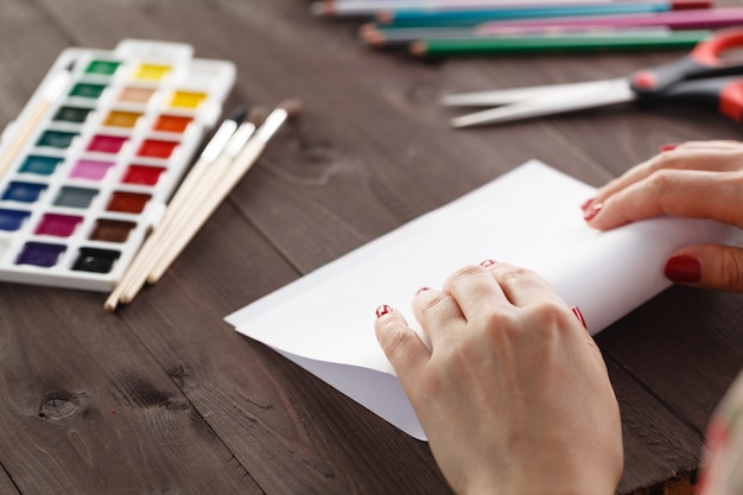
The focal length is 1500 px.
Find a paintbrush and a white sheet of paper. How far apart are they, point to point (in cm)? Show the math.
Paintbrush: pixel (177, 204), depth ≈ 70.7 cm
White sheet of paper: pixel (446, 246), depth ≈ 67.8 cm
Gap across the image ≈ 12.7 cm
Depth gap = 70.7 - 67.8 = 2.9 cm
Distance = sqrt(gap across the image^2 + depth gap^2) = sqrt(12.7^2 + 2.9^2) = 13.0 cm
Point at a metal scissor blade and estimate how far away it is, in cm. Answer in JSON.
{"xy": [516, 94], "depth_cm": 79.2}
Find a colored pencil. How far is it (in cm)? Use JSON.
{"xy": [470, 33], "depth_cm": 83.9}
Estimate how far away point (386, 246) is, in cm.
69.0
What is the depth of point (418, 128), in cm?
77.3
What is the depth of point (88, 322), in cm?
65.5
